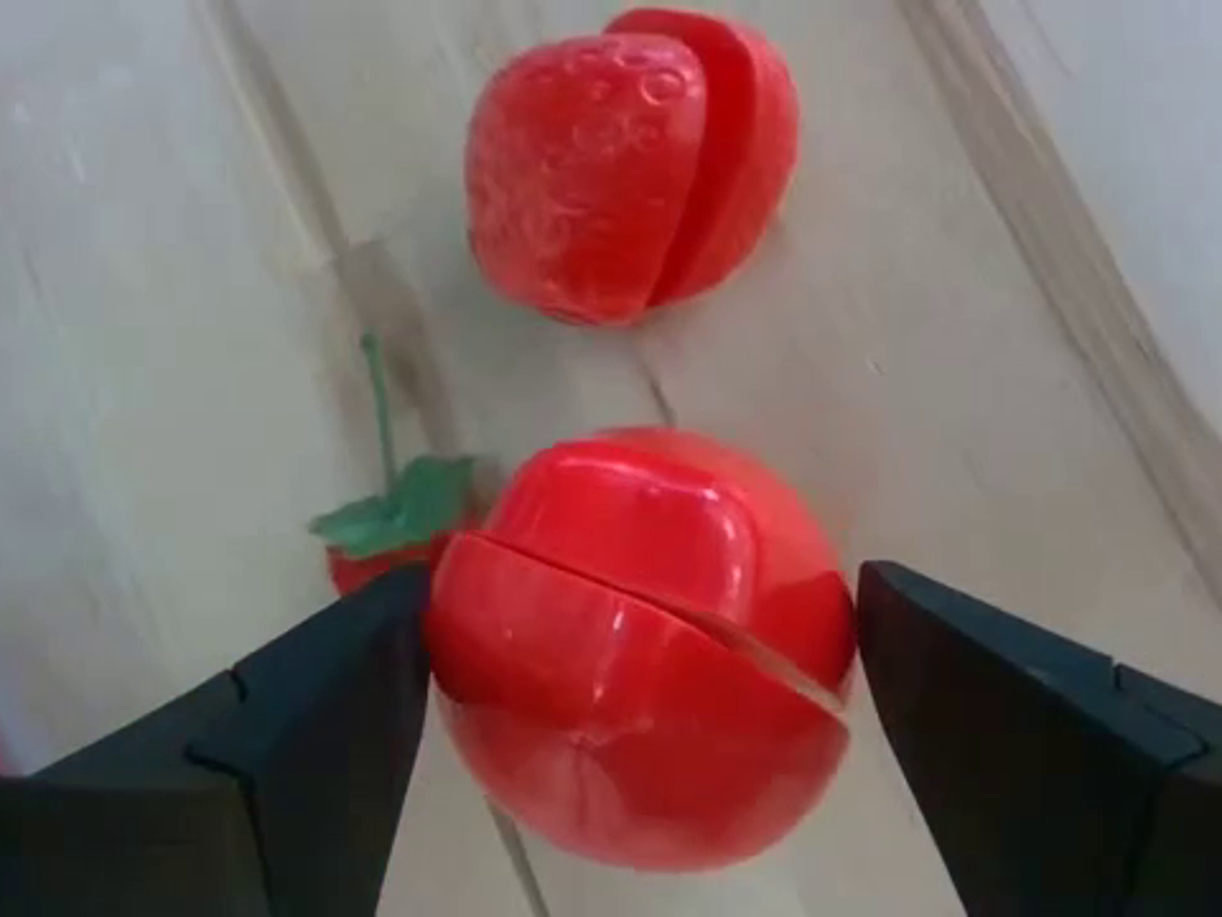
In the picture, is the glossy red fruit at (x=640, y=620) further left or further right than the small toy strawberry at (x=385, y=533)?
right

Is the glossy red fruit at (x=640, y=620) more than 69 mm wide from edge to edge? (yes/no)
no

